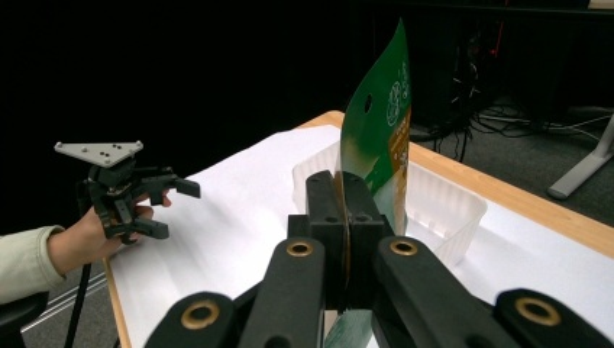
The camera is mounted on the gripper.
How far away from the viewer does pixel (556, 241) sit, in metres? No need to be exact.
0.40 m
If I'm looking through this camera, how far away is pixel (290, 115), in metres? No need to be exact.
1.70 m
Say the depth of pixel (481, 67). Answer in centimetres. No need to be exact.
183 cm
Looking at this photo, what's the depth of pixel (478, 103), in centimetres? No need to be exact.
188 cm
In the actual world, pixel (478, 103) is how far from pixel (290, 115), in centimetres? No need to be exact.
114 cm
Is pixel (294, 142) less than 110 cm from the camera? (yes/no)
yes
